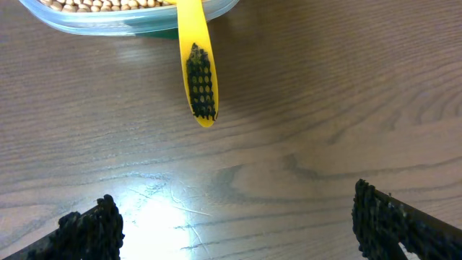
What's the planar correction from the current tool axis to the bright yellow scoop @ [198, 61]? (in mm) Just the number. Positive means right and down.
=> (-21, -47)
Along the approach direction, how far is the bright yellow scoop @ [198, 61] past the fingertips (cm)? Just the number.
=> 9
